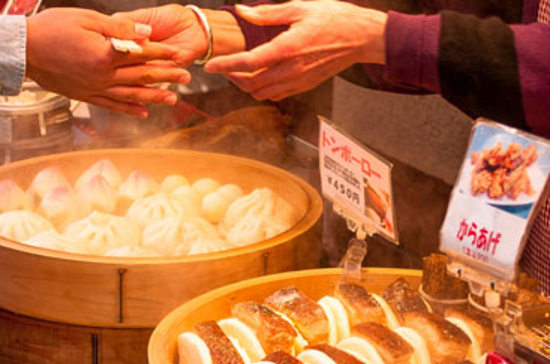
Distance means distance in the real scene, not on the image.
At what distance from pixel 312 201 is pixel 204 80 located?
5.62ft

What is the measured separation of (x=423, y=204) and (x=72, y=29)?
156 cm

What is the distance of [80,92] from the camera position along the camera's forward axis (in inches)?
113

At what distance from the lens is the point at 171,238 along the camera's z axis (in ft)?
9.70

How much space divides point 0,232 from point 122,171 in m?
0.74

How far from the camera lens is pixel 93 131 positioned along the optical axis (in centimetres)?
431

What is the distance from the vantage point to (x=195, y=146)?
152 inches

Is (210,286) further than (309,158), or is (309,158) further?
(309,158)

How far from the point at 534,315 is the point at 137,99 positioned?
157 cm

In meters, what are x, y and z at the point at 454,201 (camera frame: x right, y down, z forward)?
(0.30, 0.03, 1.74)

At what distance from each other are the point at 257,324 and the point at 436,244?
1105 millimetres

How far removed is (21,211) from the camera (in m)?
3.02

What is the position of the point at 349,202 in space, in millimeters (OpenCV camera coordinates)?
(169, 47, 2348)

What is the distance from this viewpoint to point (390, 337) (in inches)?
90.4

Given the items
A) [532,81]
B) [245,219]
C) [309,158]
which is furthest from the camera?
[309,158]

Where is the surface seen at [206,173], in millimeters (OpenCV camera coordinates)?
(-236, -30, 3584)

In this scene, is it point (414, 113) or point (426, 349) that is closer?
point (426, 349)

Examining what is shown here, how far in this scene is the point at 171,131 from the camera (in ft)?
13.3

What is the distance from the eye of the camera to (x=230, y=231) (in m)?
3.07

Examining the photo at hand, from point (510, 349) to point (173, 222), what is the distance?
1.56 meters

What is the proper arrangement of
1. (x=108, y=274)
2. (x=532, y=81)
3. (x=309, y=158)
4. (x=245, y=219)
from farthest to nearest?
1. (x=309, y=158)
2. (x=245, y=219)
3. (x=108, y=274)
4. (x=532, y=81)

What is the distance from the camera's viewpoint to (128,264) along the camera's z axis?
8.49 ft

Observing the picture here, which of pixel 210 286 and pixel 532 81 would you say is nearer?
pixel 532 81
